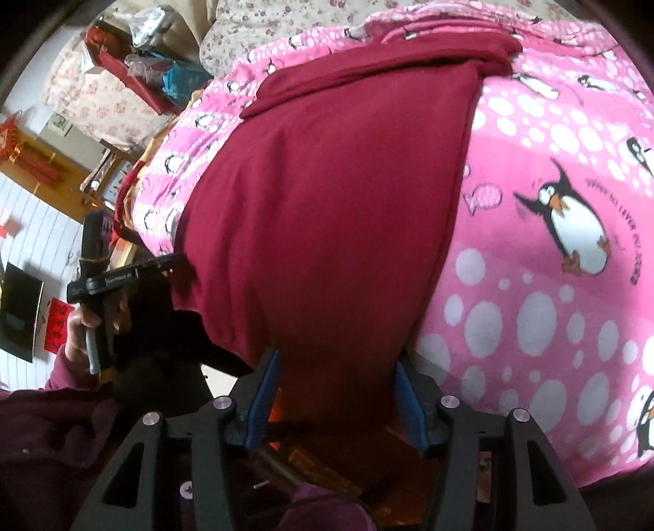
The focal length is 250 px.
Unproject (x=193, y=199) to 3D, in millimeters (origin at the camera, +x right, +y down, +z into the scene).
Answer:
(-187, -124, 296)

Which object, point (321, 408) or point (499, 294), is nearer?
point (499, 294)

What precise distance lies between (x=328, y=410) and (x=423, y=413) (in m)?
0.077

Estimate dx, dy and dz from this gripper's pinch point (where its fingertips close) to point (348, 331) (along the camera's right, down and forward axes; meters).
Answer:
(0.009, -0.015, -0.003)

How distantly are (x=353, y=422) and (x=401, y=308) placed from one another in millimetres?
74

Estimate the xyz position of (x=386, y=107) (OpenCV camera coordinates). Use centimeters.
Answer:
(4.2, -13.1, 14.4)

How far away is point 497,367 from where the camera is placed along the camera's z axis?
8.4 centimetres

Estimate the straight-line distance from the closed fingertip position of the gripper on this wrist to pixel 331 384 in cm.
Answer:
1.7

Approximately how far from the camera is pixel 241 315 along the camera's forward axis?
190mm

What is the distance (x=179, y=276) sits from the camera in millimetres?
296

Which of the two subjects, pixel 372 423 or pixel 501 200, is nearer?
pixel 501 200

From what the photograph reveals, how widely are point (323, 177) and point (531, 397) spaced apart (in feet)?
0.547

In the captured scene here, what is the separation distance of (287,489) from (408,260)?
0.268m

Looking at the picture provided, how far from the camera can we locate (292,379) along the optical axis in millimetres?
153

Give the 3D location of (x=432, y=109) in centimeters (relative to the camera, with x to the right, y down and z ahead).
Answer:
(6.6, -11.6, 12.1)

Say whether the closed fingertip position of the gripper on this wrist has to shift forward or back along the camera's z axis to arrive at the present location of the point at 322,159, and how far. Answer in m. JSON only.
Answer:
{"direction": "forward", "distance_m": 0.029}

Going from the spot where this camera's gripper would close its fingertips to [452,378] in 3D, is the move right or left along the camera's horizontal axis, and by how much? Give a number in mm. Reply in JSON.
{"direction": "right", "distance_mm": 53}

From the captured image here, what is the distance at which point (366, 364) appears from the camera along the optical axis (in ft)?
0.389

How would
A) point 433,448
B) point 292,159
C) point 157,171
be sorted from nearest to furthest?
point 433,448 < point 292,159 < point 157,171

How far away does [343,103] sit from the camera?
0.178 m

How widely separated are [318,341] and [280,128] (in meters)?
0.215

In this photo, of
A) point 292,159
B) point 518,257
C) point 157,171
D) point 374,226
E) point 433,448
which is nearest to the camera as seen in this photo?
point 433,448

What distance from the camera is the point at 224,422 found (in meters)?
0.068

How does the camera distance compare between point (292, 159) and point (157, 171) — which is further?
point (157, 171)

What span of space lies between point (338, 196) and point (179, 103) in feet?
4.124

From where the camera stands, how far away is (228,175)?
9.71 inches

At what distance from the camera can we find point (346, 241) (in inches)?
5.25
